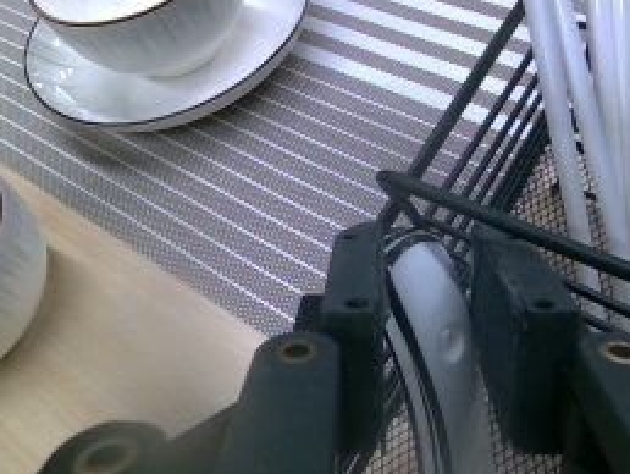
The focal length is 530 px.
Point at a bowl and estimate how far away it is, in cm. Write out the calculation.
Position in the image: (169, 3)
Endpoints: (35, 8), (240, 8)
Apparent size = 240 - 35 = 205 px
Physical size ~ 10.4 cm
Distance from the camera = focal length * physical size / apparent size = 530 * 10.4 / 205 = 26.9 cm
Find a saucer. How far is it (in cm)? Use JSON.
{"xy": [106, 98], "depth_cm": 32.5}
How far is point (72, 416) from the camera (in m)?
0.236
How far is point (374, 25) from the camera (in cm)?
33.6
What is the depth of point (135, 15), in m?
0.254
